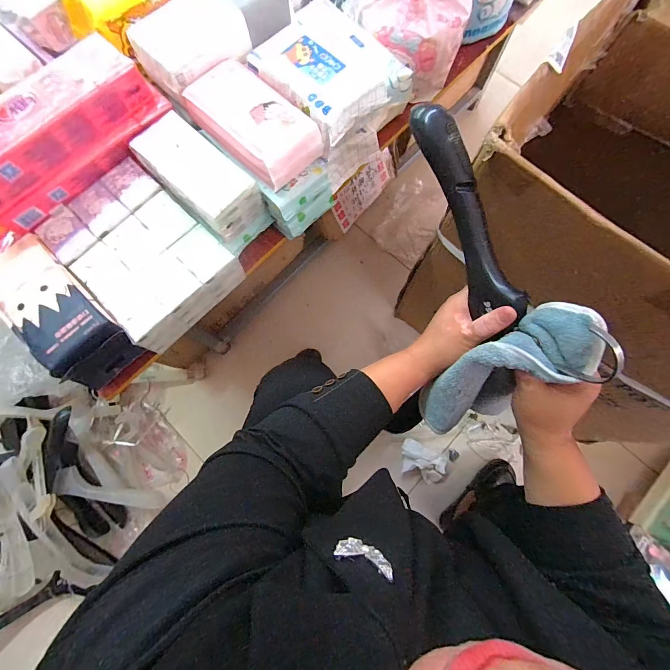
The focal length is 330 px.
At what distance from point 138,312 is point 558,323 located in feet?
1.525

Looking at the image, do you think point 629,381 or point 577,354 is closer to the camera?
point 577,354

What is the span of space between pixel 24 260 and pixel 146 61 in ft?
1.011

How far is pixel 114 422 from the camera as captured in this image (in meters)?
0.841

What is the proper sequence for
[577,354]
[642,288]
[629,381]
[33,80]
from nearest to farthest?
[577,354]
[642,288]
[33,80]
[629,381]

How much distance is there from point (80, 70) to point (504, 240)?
1.841 ft

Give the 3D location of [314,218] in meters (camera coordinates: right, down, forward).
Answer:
(-0.031, -0.175, 0.497)

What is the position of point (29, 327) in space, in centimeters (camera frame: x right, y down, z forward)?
(-35.2, -0.9, 38.2)

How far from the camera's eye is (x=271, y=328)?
96.8cm

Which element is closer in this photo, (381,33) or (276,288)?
(381,33)

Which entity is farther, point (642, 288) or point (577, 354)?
point (642, 288)

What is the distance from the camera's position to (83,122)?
0.402 metres

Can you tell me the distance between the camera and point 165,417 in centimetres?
89.0

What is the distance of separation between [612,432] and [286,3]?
925 mm

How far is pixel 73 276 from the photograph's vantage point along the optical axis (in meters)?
0.413

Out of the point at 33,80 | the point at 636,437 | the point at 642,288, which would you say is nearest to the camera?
the point at 642,288

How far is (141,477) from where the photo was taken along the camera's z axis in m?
0.845

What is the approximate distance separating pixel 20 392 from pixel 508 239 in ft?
3.296

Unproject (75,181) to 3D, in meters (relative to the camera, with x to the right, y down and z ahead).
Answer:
(-0.341, -0.201, 0.436)

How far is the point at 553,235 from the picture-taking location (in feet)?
1.229

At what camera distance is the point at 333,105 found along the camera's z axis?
410mm

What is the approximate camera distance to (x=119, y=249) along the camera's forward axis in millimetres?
434

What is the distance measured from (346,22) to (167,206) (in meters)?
0.391
